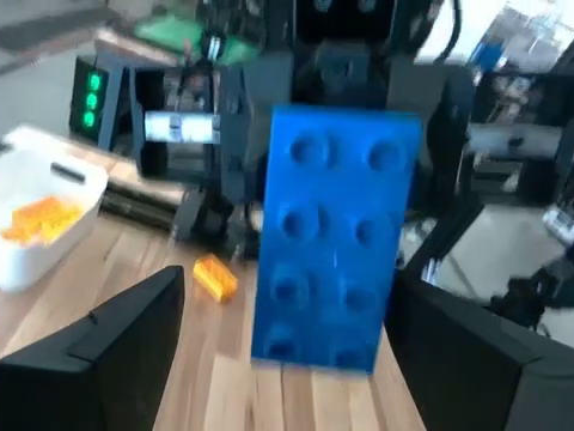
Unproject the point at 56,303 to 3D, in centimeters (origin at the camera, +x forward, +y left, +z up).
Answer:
(43.4, 27.3, -10.4)

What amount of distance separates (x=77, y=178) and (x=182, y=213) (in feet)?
0.552

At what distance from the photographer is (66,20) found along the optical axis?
4.286 metres

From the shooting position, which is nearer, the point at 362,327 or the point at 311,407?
the point at 362,327

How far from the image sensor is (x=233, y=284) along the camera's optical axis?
1.836 ft

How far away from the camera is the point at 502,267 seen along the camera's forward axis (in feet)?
9.262

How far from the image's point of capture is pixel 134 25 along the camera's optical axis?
1688mm

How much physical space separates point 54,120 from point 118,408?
2970 mm

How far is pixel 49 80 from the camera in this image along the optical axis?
117.07 inches

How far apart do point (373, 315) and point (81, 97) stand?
95.79 inches

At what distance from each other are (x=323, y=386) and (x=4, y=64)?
3624 millimetres

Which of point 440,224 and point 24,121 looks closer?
point 440,224

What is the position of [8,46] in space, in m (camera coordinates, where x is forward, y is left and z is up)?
(3.186, 2.441, 1.489)

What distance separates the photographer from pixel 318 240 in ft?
0.259

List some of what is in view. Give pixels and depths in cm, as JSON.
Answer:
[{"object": "block", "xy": [334, 240], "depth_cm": 7.9}]

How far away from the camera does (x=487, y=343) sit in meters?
0.069

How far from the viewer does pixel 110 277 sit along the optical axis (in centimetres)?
50.0

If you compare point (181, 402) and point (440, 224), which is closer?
point (181, 402)
